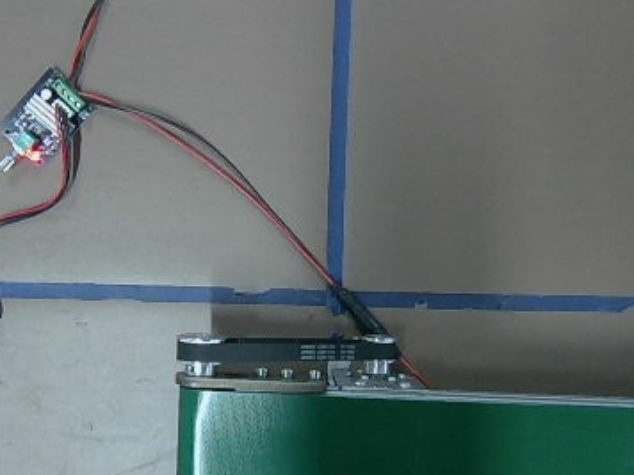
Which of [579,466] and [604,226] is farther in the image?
[604,226]

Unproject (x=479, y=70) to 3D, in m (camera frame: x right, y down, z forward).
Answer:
(0.097, -0.100, 0.513)

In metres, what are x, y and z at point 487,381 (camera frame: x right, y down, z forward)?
(0.105, 0.090, 0.515)

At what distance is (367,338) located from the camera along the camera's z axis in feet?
1.54

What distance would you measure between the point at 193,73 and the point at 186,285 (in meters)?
0.13

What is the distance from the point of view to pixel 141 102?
0.50m

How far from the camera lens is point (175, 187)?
1.656ft

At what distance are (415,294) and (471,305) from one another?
35 mm

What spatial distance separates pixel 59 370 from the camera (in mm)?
502

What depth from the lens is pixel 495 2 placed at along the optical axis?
1.685ft

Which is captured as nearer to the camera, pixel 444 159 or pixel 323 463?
pixel 323 463

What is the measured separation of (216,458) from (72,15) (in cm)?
27.7

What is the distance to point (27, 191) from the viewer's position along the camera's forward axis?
1.642 feet

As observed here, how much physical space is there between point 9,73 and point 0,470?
247 millimetres

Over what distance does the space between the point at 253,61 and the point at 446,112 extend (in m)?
0.12

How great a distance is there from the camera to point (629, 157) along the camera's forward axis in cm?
51.8

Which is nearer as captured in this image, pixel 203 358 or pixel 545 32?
pixel 203 358

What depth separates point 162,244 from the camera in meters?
0.51

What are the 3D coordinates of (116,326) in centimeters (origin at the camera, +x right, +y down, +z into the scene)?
(-12.4, 5.5, 50.4)

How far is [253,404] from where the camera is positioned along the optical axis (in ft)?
1.43

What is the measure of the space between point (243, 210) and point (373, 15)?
0.14 meters
